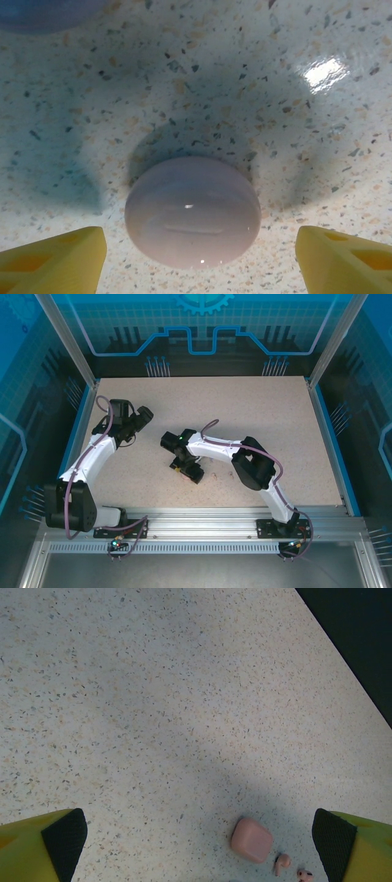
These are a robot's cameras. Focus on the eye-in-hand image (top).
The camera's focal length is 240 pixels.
Can you estimate how wide the pale pink pebble-like charging case seen at column 193, row 220 actually is?
5.0 centimeters
From the camera, how far is the pale pink pebble-like charging case seen at column 193, row 220?
8.1 centimeters
